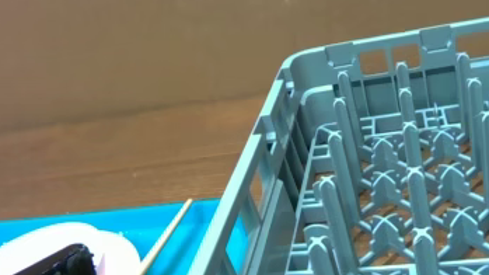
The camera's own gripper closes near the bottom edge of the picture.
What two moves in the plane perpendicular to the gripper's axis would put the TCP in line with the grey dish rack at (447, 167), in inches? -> 4.2 to the right, 4.9 down
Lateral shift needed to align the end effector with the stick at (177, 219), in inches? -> 4.6 to the left
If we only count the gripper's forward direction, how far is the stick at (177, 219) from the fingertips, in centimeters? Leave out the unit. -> 24.2
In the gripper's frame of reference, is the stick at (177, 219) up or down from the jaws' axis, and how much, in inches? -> 7.2 down
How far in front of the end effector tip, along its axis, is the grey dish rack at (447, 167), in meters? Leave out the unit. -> 0.234
